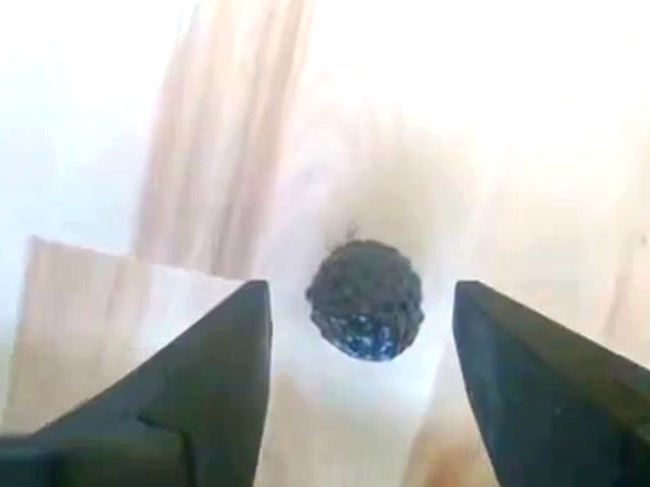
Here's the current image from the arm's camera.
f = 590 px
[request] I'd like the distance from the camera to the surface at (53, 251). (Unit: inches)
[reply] 4.8
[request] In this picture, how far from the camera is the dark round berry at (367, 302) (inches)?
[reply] 4.4
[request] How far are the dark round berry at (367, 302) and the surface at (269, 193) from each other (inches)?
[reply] 1.2
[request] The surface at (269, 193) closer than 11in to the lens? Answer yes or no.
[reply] Yes
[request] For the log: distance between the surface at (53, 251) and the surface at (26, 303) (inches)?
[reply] 0.5
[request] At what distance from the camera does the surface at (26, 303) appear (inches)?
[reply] 4.9
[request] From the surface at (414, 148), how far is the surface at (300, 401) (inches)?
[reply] 2.4
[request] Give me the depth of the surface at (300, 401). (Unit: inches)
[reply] 5.3
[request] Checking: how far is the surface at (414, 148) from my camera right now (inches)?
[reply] 4.7
